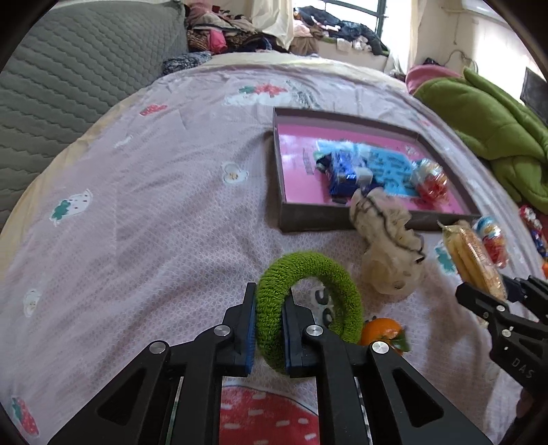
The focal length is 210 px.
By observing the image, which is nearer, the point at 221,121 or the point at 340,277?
the point at 340,277

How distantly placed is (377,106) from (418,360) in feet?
1.848

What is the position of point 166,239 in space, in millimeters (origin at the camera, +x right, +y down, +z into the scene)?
(-91, 4, 170)

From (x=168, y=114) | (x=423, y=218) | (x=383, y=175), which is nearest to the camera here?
(x=423, y=218)

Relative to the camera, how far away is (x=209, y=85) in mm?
449

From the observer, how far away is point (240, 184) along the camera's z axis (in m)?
0.220

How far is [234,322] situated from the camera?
8.3cm

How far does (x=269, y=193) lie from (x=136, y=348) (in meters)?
0.186

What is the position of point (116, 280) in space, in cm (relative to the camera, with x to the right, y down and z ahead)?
(-13.1, 3.9, 14.3)

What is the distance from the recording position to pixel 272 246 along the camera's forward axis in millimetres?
178

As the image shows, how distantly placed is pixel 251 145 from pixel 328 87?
416 mm

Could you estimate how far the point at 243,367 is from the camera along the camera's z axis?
0.206 ft

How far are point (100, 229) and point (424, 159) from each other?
0.405 m

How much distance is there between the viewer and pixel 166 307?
0.445 feet

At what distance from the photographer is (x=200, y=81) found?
475mm

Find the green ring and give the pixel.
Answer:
(308, 301)

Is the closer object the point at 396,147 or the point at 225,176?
the point at 225,176

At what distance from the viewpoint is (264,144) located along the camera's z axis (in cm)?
27.3
